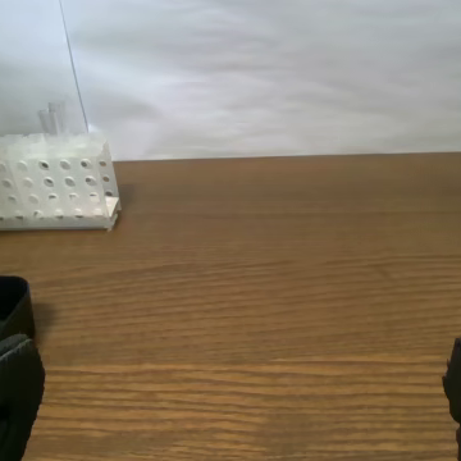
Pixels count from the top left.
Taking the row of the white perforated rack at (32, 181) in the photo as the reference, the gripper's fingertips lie below it.
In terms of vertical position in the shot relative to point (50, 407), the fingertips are further up.
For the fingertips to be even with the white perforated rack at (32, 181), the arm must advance 31.2 cm.
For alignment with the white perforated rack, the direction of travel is left.
